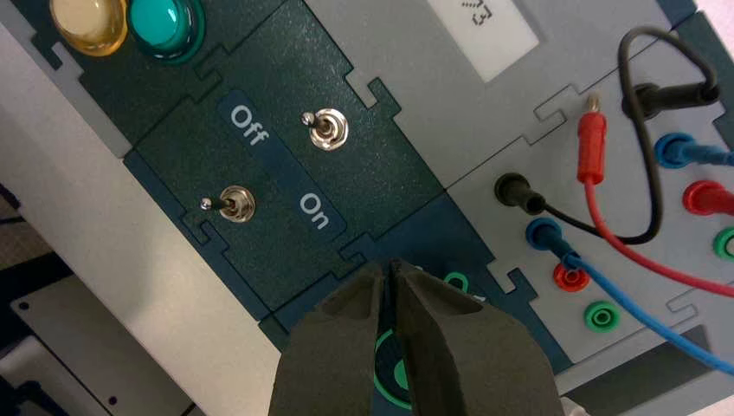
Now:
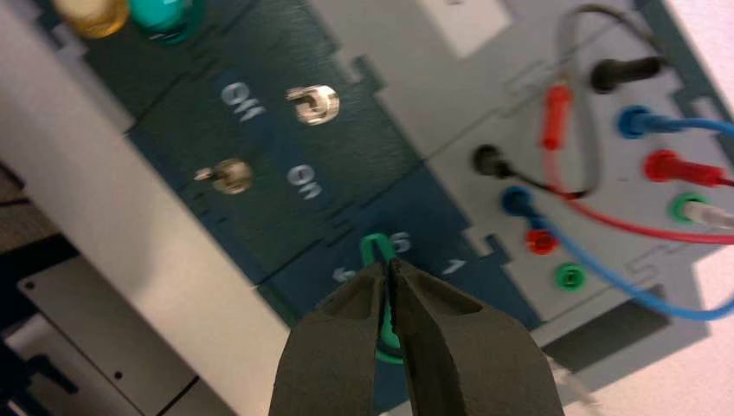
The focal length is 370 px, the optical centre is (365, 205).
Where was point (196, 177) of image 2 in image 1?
[199, 205]
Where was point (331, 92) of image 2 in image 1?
[343, 116]
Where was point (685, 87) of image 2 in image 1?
[726, 111]
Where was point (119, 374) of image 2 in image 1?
[113, 400]
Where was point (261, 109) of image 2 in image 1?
[266, 134]
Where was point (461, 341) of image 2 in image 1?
on the gripper
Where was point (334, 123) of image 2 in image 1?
[345, 149]
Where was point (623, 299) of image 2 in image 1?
[659, 342]
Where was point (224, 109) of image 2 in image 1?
[228, 133]
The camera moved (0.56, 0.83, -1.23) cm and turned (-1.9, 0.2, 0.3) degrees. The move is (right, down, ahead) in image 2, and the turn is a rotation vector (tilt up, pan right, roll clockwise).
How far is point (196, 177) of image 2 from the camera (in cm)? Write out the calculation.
Same point in image 1: (199, 205)
Lens distortion: small
Without the rotation = (199, 205) rotated by (1.9, -0.2, -0.3) degrees = (197, 194)
Shift in y = 194 − 177 = 17 px
Pixels from centre = 194 − 205 = -11 px
Depth = (focal length × move down − pixels from centre × move ahead) ÷ shift = (370 × 0.83 − (-11) × (-1.23)) ÷ 17 = (307.1 − 13.53) ÷ 17 = 293.57 ÷ 17 = 17.3 cm
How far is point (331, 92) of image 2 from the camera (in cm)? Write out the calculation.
Same point in image 1: (343, 116)
Lens distortion: small
Without the rotation = (343, 116) rotated by (1.9, -0.2, -0.3) degrees = (341, 103)
Shift in y = 103 − 92 = 11 px
Pixels from centre = 103 − 205 = -102 px
Depth = (focal length × move down − pixels from centre × move ahead) ÷ shift = (370 × 0.83 − (-102) × (-1.23)) ÷ 11 = (307.1 − 125.46) ÷ 11 = 181.64 ÷ 11 = 16.5 cm
